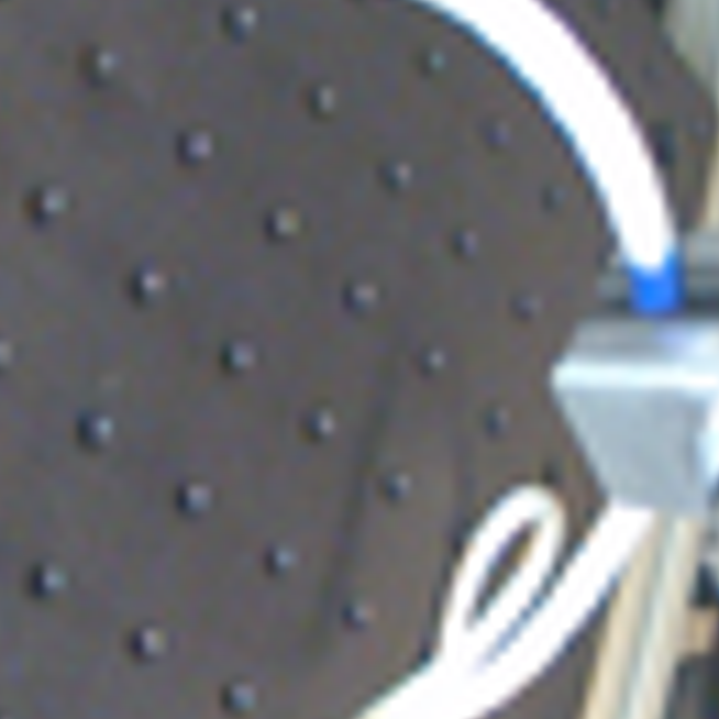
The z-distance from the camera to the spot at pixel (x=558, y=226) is 314 mm.
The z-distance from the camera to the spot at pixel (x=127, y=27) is 235 mm.
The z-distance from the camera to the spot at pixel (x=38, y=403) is 224 mm.
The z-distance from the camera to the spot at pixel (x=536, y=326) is 309 mm.
